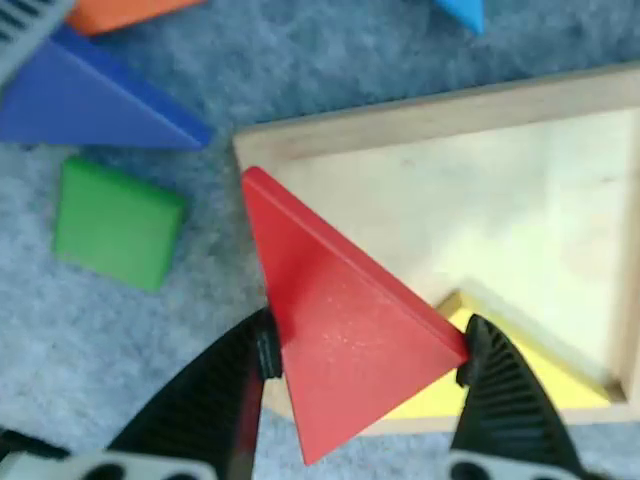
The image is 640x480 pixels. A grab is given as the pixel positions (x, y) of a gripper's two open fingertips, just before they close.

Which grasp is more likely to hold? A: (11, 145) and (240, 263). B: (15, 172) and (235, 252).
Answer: B

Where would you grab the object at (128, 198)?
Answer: [[36, 184], [211, 258]]

